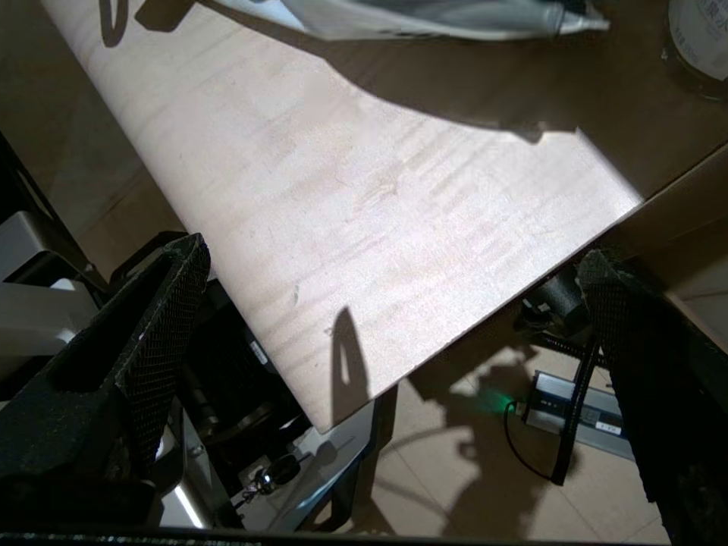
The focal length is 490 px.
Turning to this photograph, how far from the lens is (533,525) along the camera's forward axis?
1.00m

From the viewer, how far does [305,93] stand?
0.948 feet

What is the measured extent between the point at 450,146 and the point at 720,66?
0.405 ft

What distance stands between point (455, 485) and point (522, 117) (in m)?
0.97

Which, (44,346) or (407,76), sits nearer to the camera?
(407,76)

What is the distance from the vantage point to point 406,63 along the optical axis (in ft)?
0.90

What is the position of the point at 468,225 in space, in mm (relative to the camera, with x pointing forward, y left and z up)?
(253, -53, 25)

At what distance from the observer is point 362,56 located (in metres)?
0.28

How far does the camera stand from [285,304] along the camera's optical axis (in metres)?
0.28

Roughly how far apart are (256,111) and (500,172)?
0.15 m

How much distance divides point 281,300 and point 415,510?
0.95 metres

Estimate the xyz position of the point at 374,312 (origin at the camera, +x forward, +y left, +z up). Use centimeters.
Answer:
(26.5, -0.6, -2.1)

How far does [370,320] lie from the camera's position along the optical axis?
26.5 cm

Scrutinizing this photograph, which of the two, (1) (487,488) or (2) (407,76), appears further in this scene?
(1) (487,488)

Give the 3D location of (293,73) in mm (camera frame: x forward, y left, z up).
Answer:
(292, 42, 119)

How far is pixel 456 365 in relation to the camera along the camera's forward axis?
1.09 metres

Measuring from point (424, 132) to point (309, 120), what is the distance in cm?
6.9

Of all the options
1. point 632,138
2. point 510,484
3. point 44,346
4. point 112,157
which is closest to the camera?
point 632,138

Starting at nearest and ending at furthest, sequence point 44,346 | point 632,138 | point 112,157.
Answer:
point 632,138, point 44,346, point 112,157

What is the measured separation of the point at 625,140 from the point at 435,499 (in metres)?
0.99

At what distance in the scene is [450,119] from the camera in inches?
10.32

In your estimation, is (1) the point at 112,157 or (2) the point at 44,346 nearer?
(2) the point at 44,346

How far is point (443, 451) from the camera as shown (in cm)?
107.0
